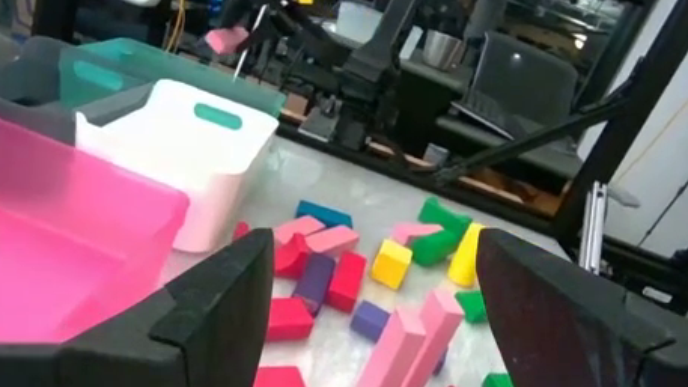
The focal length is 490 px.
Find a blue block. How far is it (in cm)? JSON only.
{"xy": [328, 216], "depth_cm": 52.3}
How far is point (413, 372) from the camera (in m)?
0.32
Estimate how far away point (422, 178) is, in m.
0.76
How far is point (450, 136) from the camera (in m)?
0.95
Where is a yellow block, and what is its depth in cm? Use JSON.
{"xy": [393, 261], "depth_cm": 45.4}
